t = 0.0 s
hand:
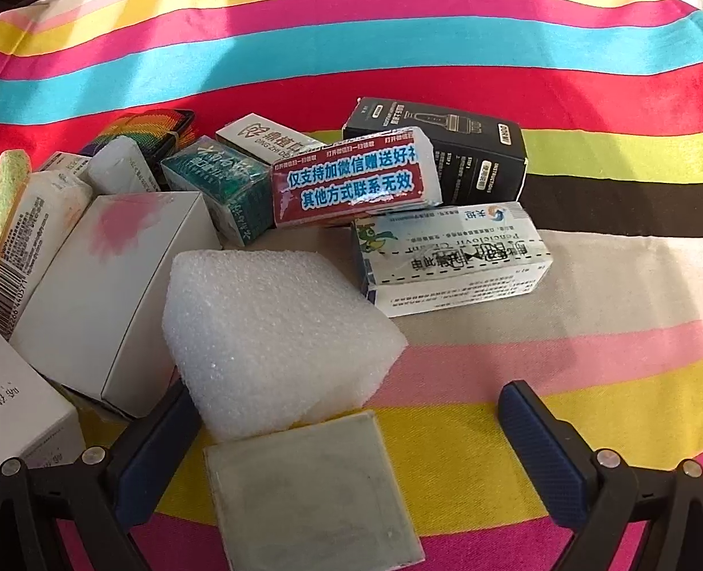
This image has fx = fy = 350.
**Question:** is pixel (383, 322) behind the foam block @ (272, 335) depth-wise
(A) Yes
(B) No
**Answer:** (A)

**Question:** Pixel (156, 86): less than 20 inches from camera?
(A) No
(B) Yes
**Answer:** (B)

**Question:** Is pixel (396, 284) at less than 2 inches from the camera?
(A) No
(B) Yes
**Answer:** (A)

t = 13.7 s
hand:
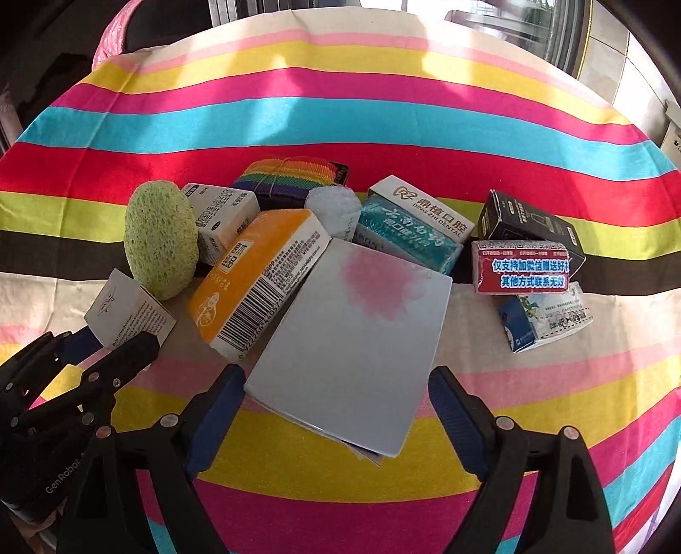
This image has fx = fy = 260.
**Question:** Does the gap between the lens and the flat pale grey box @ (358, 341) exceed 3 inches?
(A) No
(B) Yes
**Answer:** (B)

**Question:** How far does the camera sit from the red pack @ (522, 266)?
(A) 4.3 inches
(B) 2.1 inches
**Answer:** (A)

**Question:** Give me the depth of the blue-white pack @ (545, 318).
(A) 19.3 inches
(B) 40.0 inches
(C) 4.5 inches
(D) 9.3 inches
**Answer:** (C)

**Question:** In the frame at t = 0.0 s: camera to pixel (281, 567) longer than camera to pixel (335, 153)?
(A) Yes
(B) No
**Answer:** (B)

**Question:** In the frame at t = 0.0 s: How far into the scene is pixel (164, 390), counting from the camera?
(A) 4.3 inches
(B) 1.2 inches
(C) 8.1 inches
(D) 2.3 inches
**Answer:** (A)

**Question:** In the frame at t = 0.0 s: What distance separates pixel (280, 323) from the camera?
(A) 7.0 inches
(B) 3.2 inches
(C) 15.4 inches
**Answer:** (B)

